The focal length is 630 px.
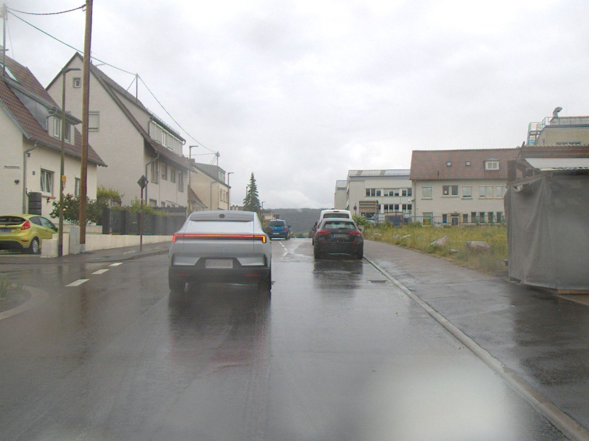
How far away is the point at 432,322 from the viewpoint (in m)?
8.90

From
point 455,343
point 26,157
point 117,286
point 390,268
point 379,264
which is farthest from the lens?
point 26,157

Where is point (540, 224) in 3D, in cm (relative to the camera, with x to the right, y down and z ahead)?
(451, 6, 1128)

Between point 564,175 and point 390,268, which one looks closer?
point 564,175

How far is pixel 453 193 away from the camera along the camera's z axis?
3038 inches

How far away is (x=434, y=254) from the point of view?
2214cm

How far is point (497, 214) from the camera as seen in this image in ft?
249

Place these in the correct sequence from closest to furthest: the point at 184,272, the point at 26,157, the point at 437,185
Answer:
1. the point at 184,272
2. the point at 26,157
3. the point at 437,185

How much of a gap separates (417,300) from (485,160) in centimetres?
6971

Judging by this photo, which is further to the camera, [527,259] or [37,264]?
[37,264]

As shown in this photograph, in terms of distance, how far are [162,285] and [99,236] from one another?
15707 mm

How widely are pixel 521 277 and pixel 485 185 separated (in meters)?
66.5

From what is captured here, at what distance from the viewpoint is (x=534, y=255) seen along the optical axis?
38.0ft

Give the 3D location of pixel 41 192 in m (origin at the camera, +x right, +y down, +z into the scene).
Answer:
(-11.86, -1.26, 30.09)

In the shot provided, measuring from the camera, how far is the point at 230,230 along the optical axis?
37.5ft

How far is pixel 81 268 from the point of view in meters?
23.5

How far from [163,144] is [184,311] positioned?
4306 cm

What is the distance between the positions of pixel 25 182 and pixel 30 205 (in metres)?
1.10

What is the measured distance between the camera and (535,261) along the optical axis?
1152 centimetres

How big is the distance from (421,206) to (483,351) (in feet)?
237

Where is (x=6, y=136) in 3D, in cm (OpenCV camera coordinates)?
(-1251, -347, 2794)

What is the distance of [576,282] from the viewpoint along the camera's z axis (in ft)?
34.9

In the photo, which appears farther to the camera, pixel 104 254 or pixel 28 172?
pixel 28 172
